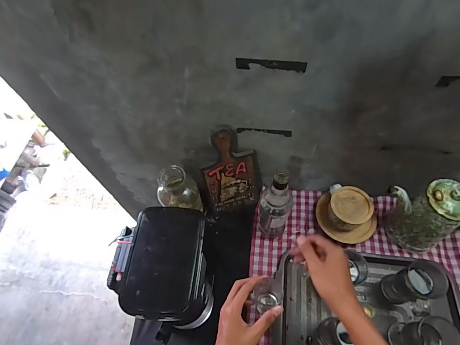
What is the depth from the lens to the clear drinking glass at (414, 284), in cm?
64.4
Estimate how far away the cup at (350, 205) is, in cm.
73.2
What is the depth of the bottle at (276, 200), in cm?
68.5
